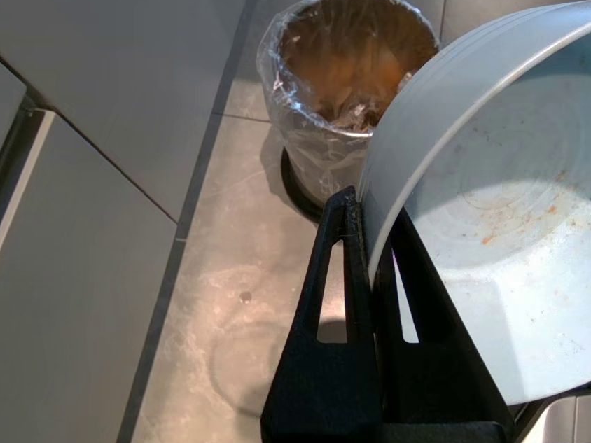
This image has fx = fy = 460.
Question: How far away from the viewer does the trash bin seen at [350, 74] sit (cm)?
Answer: 66.5 cm.

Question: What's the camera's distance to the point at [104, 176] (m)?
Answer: 0.456 m.

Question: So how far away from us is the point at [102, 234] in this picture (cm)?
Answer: 47.2 cm.

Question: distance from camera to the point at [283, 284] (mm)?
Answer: 742 mm.

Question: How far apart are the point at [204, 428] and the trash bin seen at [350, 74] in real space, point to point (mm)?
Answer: 568 mm.

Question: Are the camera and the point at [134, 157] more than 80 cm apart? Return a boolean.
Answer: False

